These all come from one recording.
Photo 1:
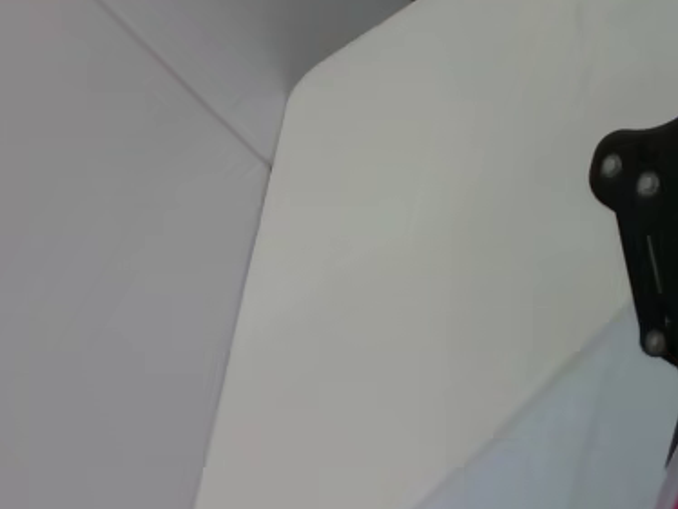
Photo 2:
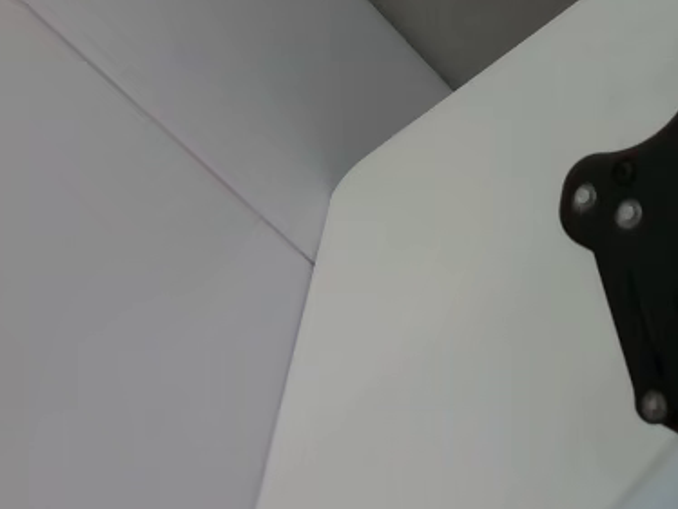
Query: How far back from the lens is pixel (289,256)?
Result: Roughly 26.4 in.
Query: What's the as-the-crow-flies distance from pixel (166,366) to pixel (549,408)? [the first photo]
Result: I get 8.9 in.
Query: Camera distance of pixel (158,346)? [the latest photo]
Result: Its depth is about 21.7 in.
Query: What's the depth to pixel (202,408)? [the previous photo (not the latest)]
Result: It's 22.3 in away.
